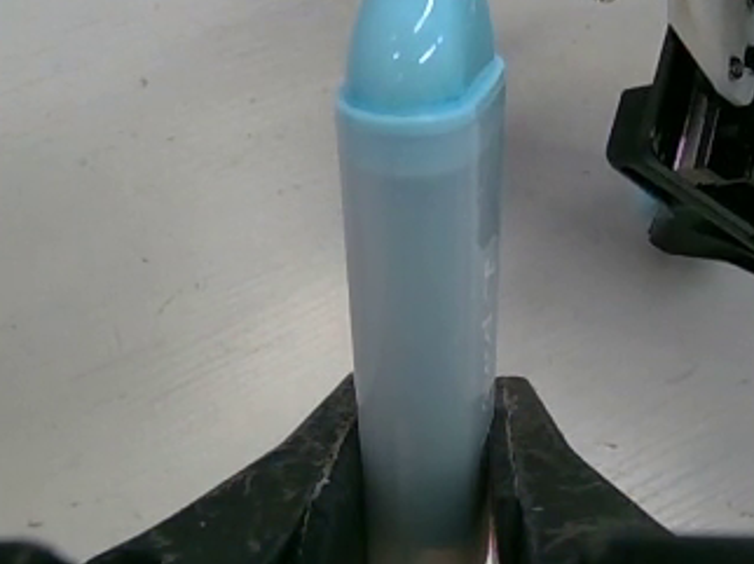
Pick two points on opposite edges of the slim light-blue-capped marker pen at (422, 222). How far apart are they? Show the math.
True span ~ 1.6 cm
Edges: (346, 219), (498, 225)
Span in pixels = sqrt((498 - 346)**2 + (225 - 219)**2) = 152 px
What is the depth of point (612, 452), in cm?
32.2
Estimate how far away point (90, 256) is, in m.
0.294
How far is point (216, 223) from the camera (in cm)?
30.5
